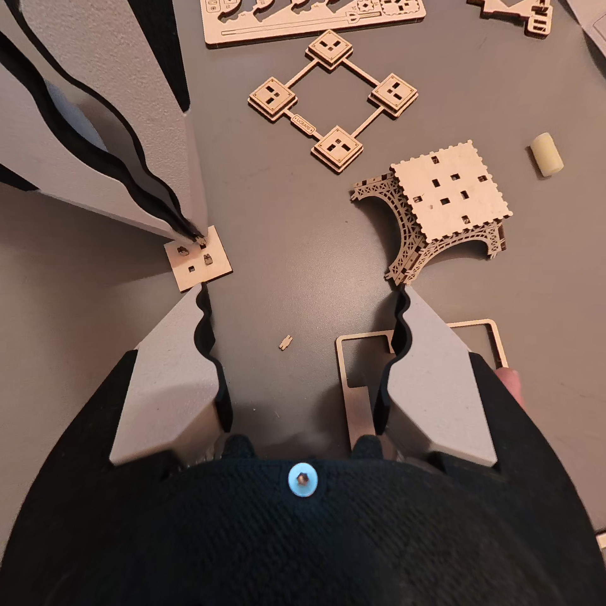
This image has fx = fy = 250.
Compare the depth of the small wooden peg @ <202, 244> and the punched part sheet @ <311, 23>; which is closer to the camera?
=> the small wooden peg
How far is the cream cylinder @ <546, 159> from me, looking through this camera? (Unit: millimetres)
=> 160mm
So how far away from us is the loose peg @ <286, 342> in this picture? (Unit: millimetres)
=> 141mm
